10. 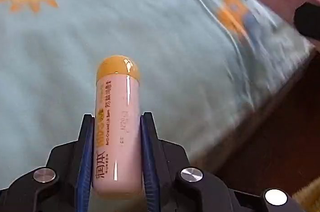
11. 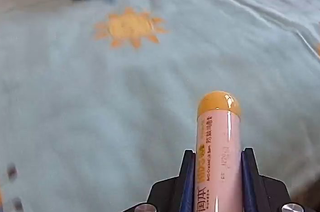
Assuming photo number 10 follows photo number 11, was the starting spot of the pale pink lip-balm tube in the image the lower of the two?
yes

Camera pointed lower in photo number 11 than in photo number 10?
no

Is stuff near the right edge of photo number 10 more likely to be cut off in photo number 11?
yes

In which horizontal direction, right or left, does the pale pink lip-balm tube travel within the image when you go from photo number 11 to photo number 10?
left

